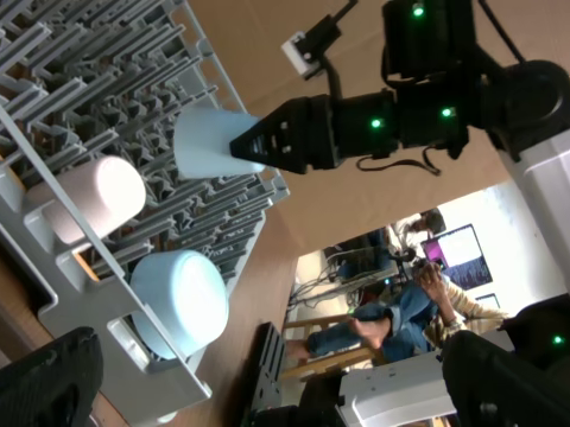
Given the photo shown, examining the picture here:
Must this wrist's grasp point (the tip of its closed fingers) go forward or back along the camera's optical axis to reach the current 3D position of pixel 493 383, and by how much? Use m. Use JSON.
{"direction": "back", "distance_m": 0.019}

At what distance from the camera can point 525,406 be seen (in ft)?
0.220

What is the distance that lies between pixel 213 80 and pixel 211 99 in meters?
0.035

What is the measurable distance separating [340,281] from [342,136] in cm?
266.1

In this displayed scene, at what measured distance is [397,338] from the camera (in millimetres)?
1849

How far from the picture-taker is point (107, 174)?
32.0 cm

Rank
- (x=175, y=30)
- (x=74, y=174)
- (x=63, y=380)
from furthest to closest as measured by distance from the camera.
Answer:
(x=175, y=30)
(x=74, y=174)
(x=63, y=380)

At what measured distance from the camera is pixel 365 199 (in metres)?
0.928

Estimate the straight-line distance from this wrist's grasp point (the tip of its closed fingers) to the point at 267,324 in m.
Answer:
0.615

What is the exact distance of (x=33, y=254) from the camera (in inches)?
11.84

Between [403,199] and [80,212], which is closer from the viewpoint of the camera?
[80,212]

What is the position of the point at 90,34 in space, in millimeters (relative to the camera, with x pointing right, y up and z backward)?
(-241, 221, -466)

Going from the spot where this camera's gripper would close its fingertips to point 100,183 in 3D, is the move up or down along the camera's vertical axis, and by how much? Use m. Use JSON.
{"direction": "up", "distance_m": 0.059}

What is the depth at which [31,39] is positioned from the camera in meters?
0.341

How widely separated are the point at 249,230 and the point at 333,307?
2415 millimetres

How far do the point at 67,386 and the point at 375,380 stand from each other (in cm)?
42.4

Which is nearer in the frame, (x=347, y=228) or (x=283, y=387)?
(x=283, y=387)

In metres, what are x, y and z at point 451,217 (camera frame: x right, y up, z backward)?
(1.296, -0.032, -3.038)

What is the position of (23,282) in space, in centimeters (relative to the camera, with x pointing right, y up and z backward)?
(-23.1, -6.1, -32.9)

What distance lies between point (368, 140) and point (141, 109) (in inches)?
14.25

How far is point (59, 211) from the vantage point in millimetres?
297

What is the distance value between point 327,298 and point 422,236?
913 mm

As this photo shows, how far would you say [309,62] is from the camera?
349mm

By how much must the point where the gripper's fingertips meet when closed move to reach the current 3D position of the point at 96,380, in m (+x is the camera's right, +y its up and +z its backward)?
(-0.044, -0.009, -0.001)

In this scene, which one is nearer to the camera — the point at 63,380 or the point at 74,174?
the point at 63,380

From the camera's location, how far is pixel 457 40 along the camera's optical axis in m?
0.305

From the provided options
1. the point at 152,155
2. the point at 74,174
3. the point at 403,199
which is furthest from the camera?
the point at 403,199
